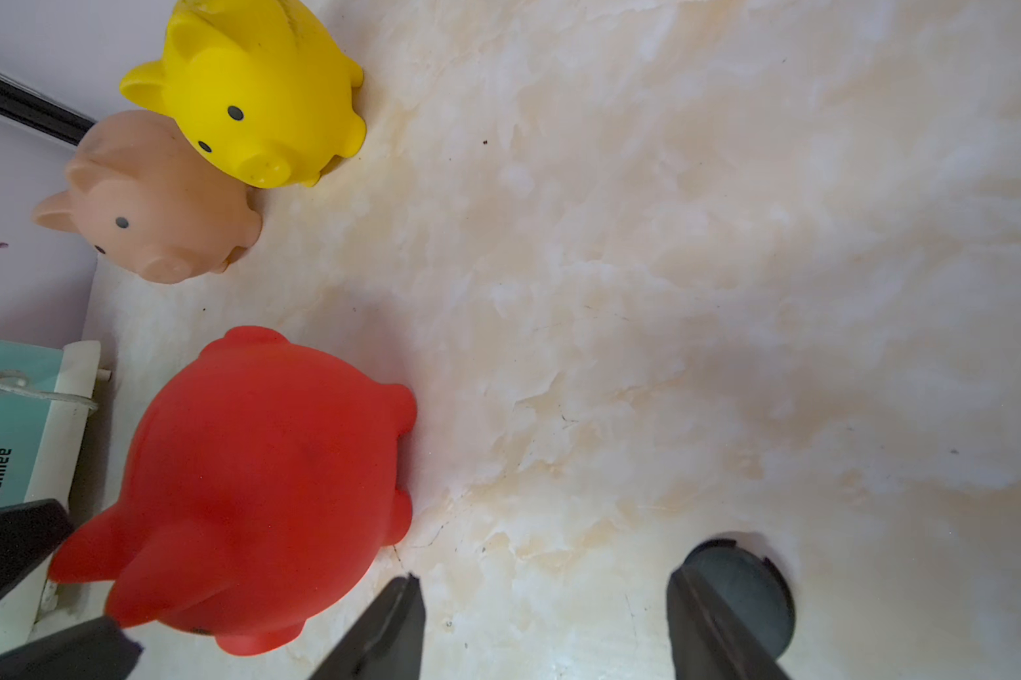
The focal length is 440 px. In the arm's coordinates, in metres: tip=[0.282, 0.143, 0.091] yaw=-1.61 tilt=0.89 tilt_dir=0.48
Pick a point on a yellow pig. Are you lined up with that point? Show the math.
Yellow pig: at (251, 78)
Spot straight below the gripper: (665, 553)
Error right in the picture ≈ -0.189 m
Error up in the picture ≈ 0.225 m
Picture right, in the arm's axes = (cos(yaw), sin(yaw)) = (cos(-1.61), sin(-1.61)) = (-0.039, -0.999)
Picture up, in the arm's axes = (-sin(yaw), cos(yaw)) = (0.999, -0.039)
Move = error right × picture right + error up × picture up = -0.189 × (-0.039, -0.999) + 0.225 × (0.999, -0.039) = (0.232, 0.180) m
New position = tip + move = (0.282, 0.143) + (0.232, 0.180) = (0.514, 0.323) m
Distance to move = √(0.232² + 0.180²) = 0.294 m
Lined up (within 0.02 m)? 0.294 ≥ 0.02, so no
